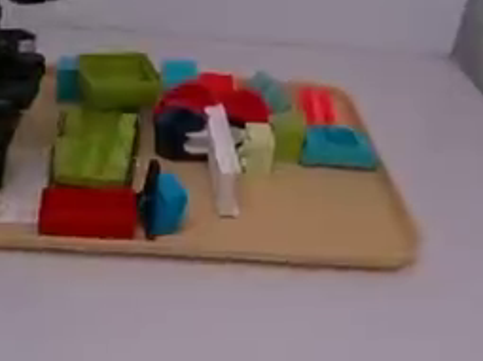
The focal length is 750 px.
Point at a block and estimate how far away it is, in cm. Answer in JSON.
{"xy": [332, 148], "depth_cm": 60.8}
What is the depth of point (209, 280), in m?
0.48
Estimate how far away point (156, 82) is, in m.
0.63
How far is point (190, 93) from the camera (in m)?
0.64
